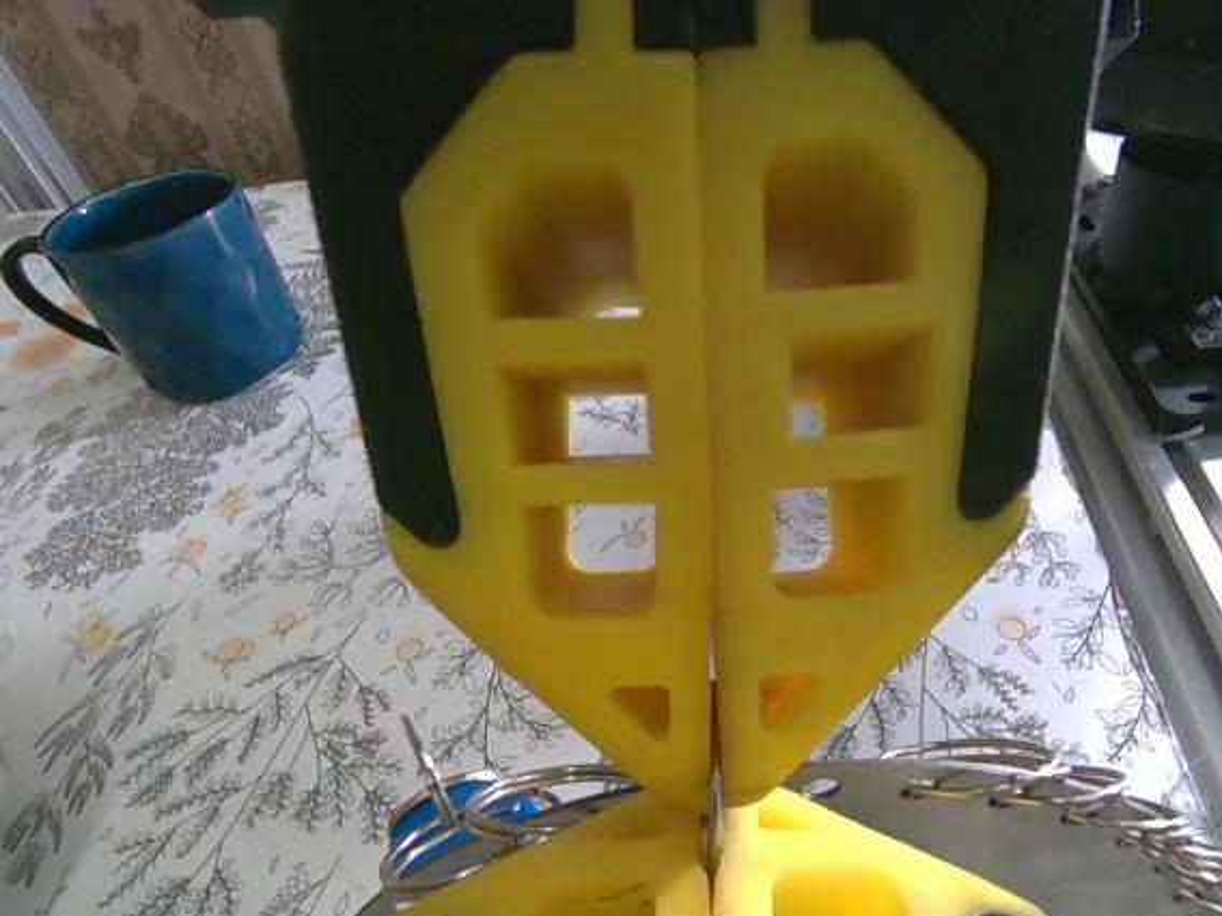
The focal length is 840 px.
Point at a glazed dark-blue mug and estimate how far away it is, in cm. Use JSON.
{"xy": [164, 257], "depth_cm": 36.7}
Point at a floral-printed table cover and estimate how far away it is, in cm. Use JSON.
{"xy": [218, 641], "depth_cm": 30.6}
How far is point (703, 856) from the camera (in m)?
0.074
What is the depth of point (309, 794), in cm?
25.6
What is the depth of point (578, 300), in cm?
7.2
